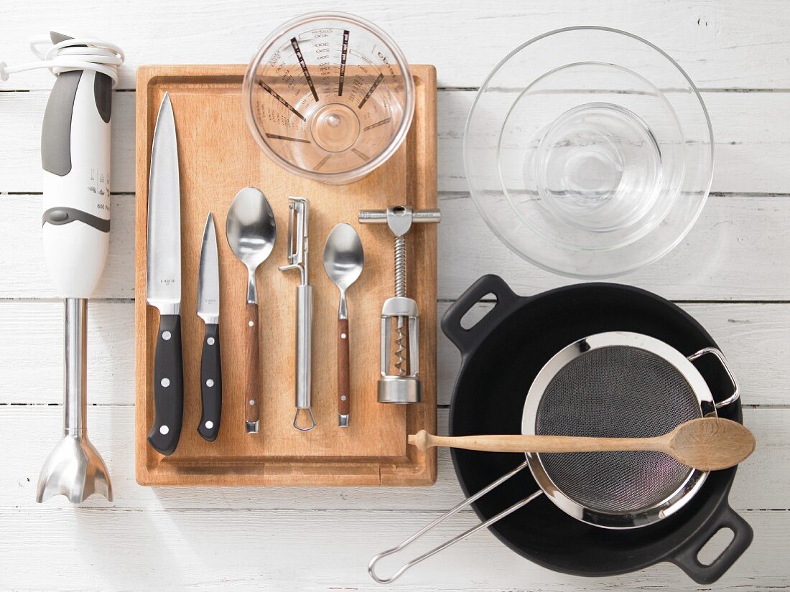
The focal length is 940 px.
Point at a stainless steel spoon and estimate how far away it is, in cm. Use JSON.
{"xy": [251, 253], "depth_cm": 86.5}
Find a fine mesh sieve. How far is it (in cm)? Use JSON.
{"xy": [605, 410], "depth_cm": 85.7}
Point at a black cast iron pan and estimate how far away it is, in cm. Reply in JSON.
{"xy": [500, 412], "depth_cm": 86.3}
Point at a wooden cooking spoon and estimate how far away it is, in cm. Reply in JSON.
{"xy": [676, 443], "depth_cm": 80.8}
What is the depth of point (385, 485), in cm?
87.0
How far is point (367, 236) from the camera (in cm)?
87.5
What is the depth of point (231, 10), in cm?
90.9
